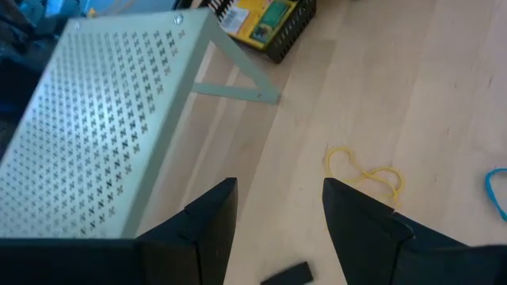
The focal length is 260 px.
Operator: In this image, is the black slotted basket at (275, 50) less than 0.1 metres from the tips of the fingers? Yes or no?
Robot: no
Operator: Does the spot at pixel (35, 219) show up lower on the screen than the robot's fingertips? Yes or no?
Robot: yes
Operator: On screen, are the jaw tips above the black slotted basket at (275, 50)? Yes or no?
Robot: no
